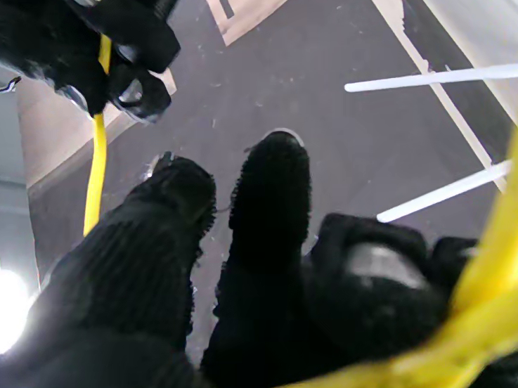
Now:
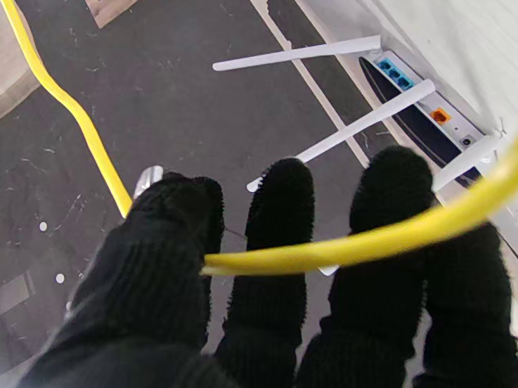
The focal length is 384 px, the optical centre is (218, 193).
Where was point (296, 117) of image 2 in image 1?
[431, 144]
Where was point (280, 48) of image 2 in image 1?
[417, 70]
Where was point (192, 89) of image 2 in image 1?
[314, 107]
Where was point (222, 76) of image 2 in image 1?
[349, 96]
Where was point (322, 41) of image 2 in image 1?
[469, 63]
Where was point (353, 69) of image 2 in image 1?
[508, 97]
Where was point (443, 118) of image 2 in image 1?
out of view
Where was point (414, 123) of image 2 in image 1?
out of view
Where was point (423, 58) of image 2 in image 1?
out of view
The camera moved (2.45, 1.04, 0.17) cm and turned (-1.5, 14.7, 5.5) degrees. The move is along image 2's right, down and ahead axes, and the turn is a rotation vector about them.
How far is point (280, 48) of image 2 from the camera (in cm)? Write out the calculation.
Match in image 1: (417, 70)
Lens distortion: small
With the camera's turn undone = (417, 70) rotated by (1.5, -14.7, -5.5) degrees = (294, 57)
Shift in x = 294 - 280 = 14 px
Pixels from centre = 294 - 218 = 76 px
Depth = (focal length * move right - pixels from centre * move ahead) / shift = (384 * 2.45 - 76 * 0.17) / 14 = (940.8 - 12.92) / 14 = 927.88 / 14 = 66.3 cm
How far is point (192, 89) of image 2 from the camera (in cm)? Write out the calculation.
Match in image 1: (314, 107)
Lens distortion: small
With the camera's turn undone = (314, 107) rotated by (1.5, -14.7, -5.5) degrees = (205, 95)
Shift in x = 205 - 192 = 13 px
Pixels from centre = 205 - 218 = -13 px
Depth = (focal length * move right - pixels from centre * move ahead) / shift = (384 * 2.45 - (-13) * 0.17) / 13 = (940.8 - (-2.21)) / 13 = 943.01 / 13 = 72.5 cm
